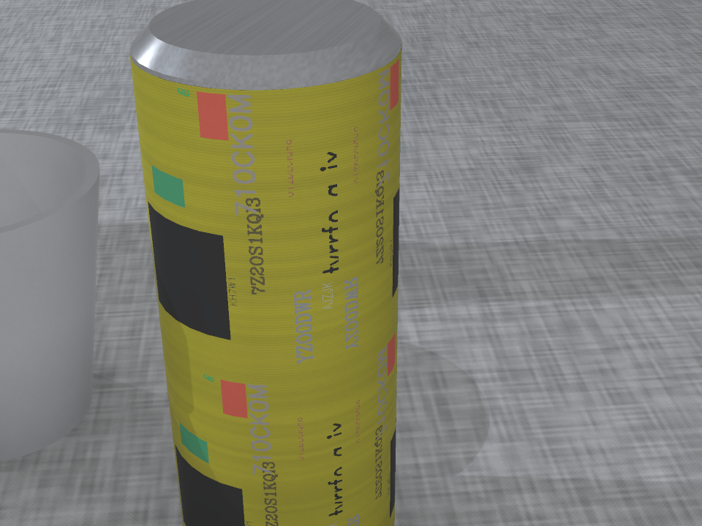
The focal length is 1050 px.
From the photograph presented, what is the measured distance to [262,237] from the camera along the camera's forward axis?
0.646 ft

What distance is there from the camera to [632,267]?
39.2 cm

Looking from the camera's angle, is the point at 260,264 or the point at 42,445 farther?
the point at 42,445

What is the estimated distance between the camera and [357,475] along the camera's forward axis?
0.763 feet

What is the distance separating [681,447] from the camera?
29.9 cm

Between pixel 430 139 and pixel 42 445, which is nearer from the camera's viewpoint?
pixel 42 445

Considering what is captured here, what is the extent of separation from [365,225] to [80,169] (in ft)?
0.415

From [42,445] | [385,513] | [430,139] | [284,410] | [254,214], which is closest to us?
[254,214]

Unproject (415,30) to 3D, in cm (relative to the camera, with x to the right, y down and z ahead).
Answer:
(4.1, -14.9, 66.9)

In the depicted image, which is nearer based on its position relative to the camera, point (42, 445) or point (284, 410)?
point (284, 410)

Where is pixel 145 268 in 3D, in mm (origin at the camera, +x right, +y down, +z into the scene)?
(-77, 2, 395)

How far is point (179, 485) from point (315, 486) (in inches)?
1.54

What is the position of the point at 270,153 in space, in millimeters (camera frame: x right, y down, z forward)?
(-15, -20, 189)

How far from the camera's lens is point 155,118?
195 millimetres

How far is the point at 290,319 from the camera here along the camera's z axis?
0.206 meters

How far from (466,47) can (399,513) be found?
0.415 metres

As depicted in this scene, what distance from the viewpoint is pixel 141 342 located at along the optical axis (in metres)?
0.350

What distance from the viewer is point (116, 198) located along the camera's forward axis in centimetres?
45.0

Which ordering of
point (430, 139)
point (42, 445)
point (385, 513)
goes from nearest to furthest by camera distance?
point (385, 513) → point (42, 445) → point (430, 139)

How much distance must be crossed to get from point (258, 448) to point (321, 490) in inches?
0.72

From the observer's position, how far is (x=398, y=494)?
0.282 m

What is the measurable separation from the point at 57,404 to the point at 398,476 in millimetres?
99
